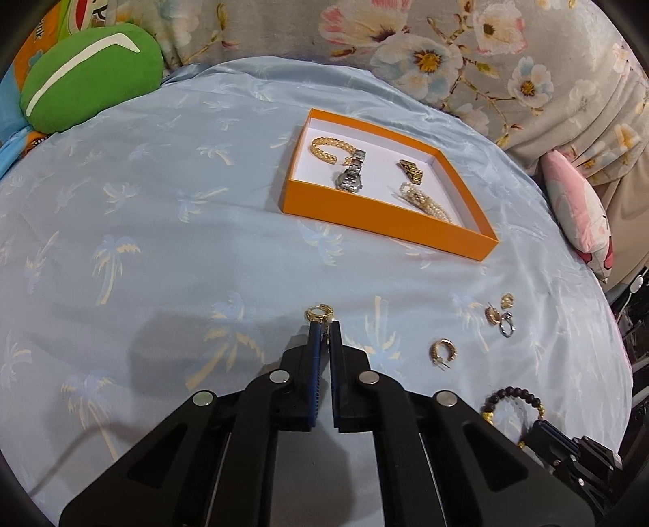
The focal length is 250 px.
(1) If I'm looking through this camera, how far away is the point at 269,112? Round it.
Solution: 13 inches
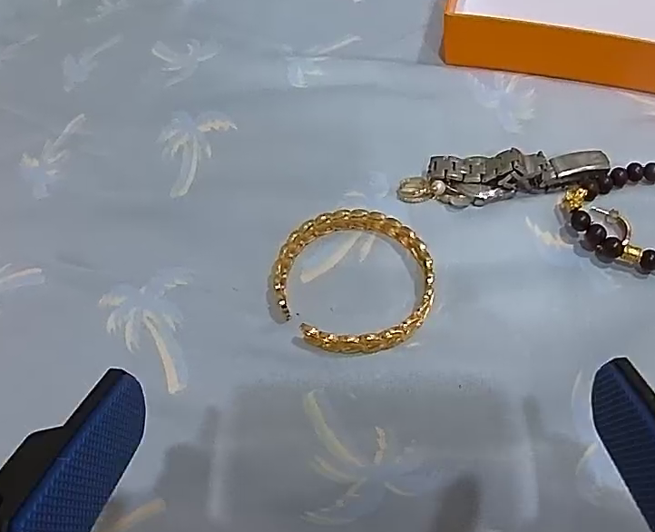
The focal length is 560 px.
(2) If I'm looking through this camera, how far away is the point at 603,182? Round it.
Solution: 8 inches
